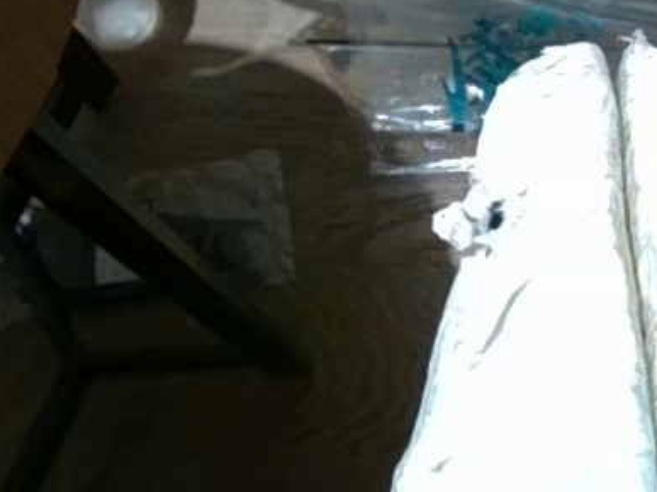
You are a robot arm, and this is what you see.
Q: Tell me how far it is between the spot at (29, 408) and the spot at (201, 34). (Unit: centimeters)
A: 29.8
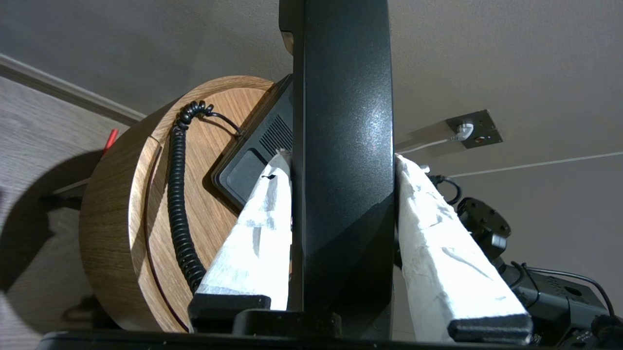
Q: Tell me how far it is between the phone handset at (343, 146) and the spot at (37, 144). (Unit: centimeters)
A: 87.2
